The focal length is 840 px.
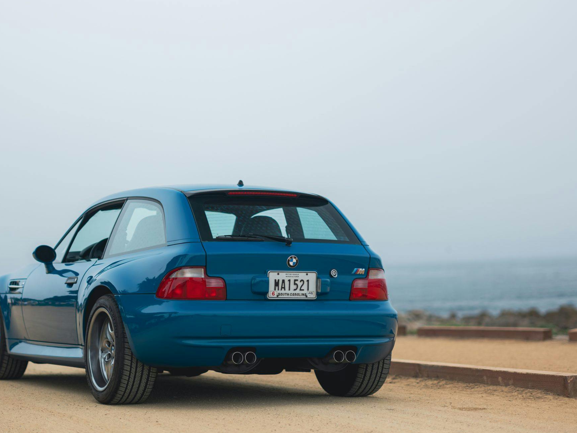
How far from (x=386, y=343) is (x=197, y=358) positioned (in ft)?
5.20

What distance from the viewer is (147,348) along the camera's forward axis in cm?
592

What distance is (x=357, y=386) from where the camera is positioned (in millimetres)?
6957

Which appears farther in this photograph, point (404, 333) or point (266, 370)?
point (404, 333)

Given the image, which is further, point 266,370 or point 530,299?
point 530,299

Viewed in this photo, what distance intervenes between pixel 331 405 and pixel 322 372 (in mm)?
1034

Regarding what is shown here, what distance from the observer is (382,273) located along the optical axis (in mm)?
6637

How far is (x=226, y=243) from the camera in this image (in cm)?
611

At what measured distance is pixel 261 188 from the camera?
21.8 feet

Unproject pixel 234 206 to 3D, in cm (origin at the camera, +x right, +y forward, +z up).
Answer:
(-42, 652, 7)

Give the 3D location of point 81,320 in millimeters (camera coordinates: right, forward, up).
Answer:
(-1699, 6788, -857)

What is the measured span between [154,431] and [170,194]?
206 centimetres

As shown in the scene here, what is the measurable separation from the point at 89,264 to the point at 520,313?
30.9 m

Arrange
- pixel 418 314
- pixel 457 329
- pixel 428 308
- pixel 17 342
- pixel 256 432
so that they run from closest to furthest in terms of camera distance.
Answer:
pixel 256 432 < pixel 17 342 < pixel 457 329 < pixel 418 314 < pixel 428 308

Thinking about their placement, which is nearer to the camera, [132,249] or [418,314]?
[132,249]

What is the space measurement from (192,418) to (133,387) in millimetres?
719

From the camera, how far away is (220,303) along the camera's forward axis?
5.93 m

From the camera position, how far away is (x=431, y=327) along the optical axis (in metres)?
16.1

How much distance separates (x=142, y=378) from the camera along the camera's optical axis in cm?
619

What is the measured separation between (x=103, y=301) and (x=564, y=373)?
391 centimetres

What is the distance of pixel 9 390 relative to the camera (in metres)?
7.59

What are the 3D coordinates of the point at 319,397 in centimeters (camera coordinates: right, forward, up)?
(25, 702, -152)

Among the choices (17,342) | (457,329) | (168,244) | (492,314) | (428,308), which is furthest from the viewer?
(428,308)
